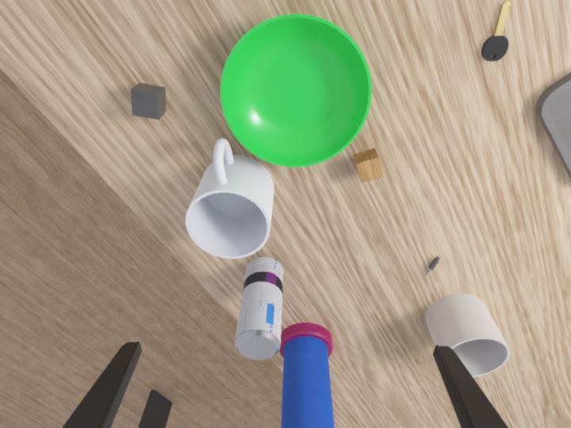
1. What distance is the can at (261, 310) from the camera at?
about 42.9 centimetres
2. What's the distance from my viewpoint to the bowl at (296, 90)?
about 38.2 centimetres
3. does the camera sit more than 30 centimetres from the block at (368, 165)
yes
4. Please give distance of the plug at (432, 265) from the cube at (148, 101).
about 41.5 centimetres
